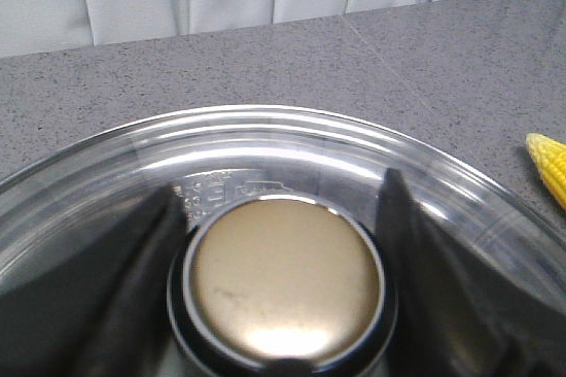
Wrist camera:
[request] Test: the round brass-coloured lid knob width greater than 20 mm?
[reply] yep
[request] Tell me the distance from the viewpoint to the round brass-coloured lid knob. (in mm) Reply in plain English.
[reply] The round brass-coloured lid knob sits about 95 mm away.
